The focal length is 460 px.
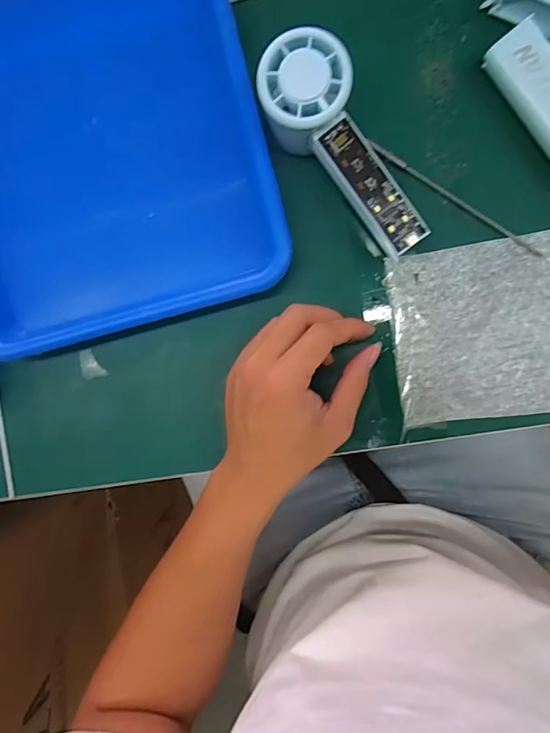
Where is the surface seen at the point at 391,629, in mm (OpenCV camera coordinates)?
(76, 172, 298)

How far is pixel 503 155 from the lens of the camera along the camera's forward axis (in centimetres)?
32.4

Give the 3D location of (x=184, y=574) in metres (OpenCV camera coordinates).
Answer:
(-0.063, 0.146, 0.321)

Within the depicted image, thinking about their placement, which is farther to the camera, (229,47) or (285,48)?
(229,47)

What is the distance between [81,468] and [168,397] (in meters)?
0.097

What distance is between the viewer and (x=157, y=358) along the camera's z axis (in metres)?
0.358

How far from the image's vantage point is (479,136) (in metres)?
0.326

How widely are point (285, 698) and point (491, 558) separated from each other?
20.4 centimetres

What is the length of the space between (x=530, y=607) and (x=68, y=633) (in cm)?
52.0

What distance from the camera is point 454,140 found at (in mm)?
329

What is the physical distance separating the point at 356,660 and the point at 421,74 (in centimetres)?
40.0

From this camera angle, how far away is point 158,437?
355mm

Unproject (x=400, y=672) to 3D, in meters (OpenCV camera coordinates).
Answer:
(0.074, 0.181, 0.270)

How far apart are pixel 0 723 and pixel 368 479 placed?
0.422m

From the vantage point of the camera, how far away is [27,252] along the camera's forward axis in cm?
37.9

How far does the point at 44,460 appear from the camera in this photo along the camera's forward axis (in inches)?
14.86

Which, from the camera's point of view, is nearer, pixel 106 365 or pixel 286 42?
pixel 286 42

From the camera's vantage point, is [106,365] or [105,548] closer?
[106,365]

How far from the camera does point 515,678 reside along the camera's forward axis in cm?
25.5

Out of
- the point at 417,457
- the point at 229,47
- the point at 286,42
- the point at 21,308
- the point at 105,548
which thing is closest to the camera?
the point at 286,42

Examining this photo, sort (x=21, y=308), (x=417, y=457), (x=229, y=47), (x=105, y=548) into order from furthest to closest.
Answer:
(x=105, y=548) > (x=417, y=457) > (x=21, y=308) > (x=229, y=47)

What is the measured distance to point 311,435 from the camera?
0.288 meters

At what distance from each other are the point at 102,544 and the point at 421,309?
556 millimetres
